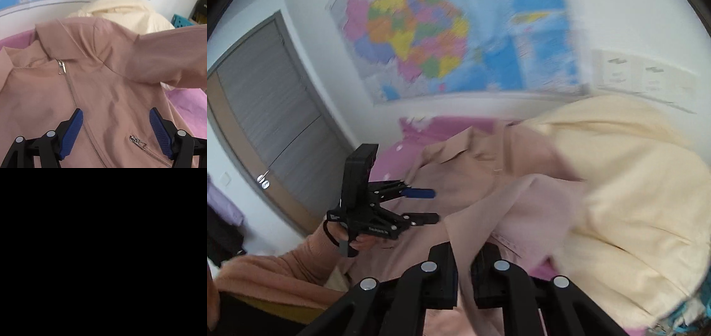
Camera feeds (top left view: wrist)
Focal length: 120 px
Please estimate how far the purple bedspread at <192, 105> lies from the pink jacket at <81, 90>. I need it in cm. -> 31.9
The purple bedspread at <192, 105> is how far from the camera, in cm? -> 28.1
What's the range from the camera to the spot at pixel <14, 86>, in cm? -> 20.7
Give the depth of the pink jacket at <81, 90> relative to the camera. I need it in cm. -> 22.5
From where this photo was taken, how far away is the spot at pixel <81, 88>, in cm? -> 22.7
